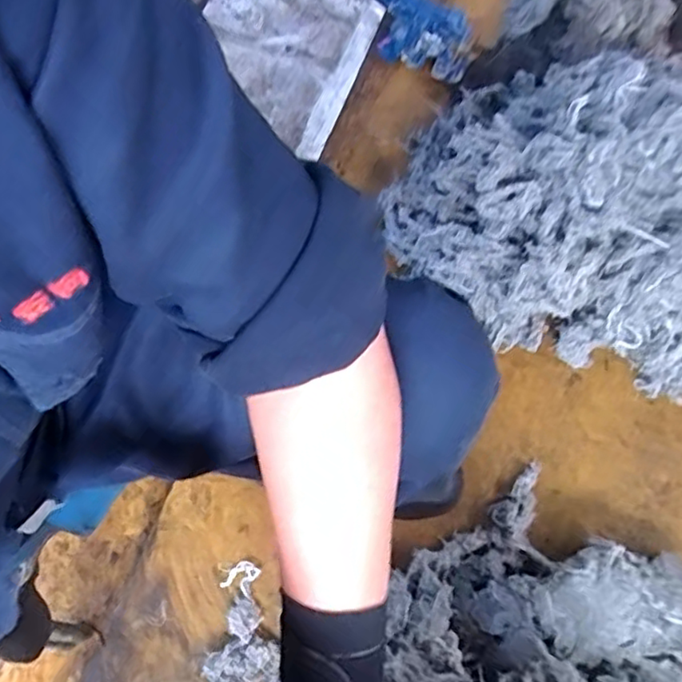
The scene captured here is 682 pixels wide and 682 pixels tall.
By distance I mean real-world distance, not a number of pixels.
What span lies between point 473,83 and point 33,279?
98.1 cm

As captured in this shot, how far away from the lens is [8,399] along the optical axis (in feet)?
0.931

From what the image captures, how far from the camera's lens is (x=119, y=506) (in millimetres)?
795

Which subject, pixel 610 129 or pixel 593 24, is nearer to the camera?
pixel 610 129

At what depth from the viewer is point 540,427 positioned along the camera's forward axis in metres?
0.853

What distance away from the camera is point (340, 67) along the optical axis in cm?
104.4

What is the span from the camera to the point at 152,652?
0.745 meters

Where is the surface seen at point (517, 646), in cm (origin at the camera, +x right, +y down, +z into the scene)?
(19.3, 33.5, 71.7)

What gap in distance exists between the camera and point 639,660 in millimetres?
707

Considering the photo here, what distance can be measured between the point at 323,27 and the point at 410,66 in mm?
163

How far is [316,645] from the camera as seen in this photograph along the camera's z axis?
0.335 metres

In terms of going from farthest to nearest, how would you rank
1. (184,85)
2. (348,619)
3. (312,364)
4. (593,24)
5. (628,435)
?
(593,24)
(628,435)
(348,619)
(312,364)
(184,85)

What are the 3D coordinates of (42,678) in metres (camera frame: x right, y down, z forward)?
(-0.346, 0.391, 0.732)

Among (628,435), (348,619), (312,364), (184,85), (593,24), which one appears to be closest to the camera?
(184,85)

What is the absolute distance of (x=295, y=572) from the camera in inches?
13.38

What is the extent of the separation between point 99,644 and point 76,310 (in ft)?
2.145

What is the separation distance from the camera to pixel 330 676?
332mm

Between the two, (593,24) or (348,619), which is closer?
(348,619)

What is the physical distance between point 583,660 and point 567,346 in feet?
1.214

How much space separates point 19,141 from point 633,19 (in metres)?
1.149

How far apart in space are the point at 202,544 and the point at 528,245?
55.0 cm

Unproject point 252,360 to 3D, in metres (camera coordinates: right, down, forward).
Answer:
(-0.042, 0.009, 0.296)

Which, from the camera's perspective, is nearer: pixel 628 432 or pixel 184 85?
pixel 184 85
